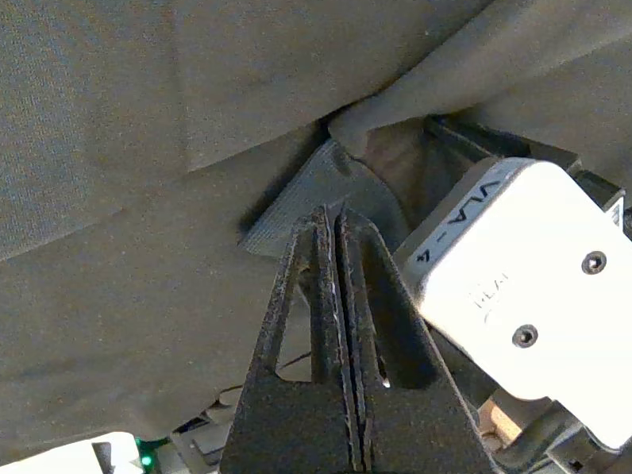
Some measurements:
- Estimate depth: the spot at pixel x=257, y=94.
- Roughly 174 mm
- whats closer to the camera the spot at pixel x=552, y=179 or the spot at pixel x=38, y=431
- The spot at pixel x=552, y=179
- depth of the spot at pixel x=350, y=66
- Roughly 182 mm
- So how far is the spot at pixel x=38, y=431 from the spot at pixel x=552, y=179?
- Roughly 230 mm
